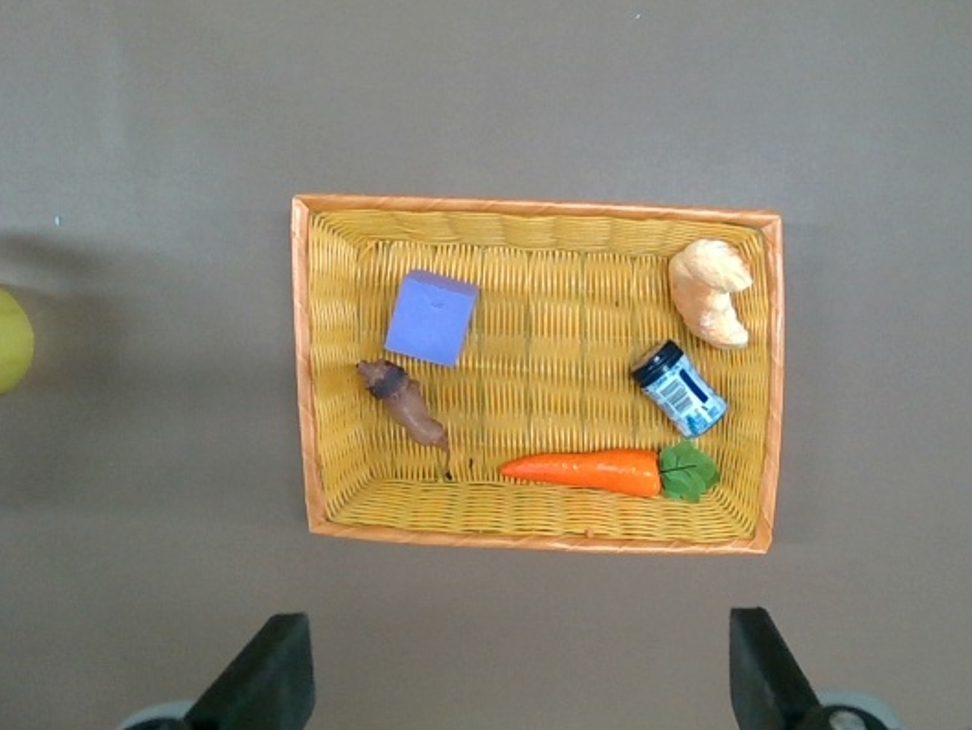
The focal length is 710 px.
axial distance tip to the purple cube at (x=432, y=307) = 16.6 inches
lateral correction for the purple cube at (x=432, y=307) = left
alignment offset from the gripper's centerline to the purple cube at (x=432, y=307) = left 3.8 inches / up 2.2 inches
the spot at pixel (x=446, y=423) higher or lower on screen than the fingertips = higher
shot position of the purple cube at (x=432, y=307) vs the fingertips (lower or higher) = higher
